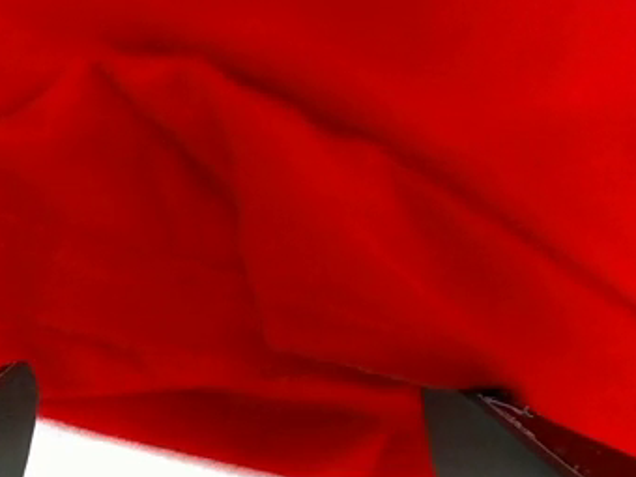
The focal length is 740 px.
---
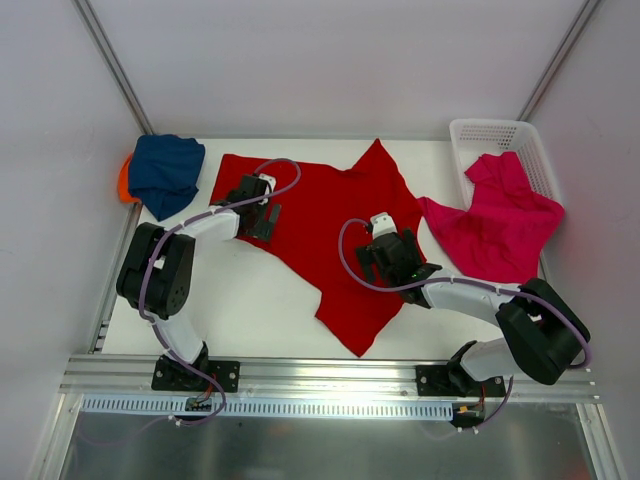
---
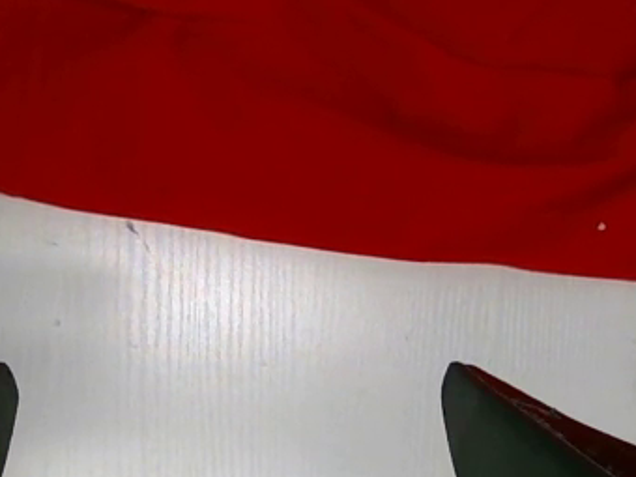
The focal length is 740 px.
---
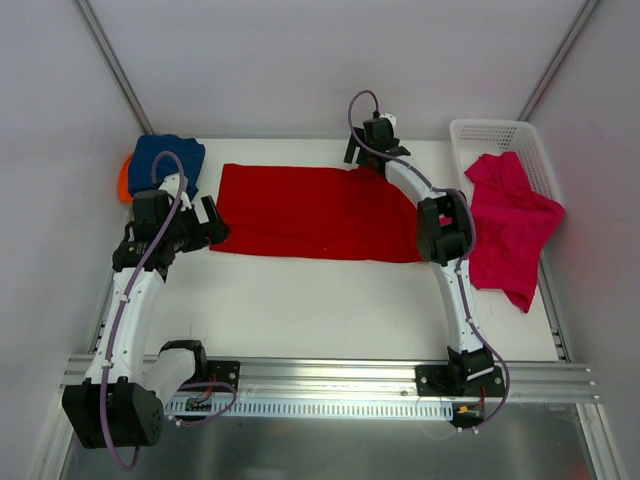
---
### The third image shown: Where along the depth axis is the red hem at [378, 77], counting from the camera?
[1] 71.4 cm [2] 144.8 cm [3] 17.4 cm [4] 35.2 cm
[4] 35.2 cm

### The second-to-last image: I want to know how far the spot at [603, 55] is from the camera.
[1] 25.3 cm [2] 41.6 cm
[2] 41.6 cm

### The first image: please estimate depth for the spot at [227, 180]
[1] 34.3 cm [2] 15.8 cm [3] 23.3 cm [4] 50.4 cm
[2] 15.8 cm

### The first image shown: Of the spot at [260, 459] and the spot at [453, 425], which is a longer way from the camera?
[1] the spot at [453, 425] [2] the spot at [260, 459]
[2] the spot at [260, 459]

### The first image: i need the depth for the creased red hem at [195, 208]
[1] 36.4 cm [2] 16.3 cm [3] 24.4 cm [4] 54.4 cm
[2] 16.3 cm

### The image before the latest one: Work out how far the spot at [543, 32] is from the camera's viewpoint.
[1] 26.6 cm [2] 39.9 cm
[2] 39.9 cm

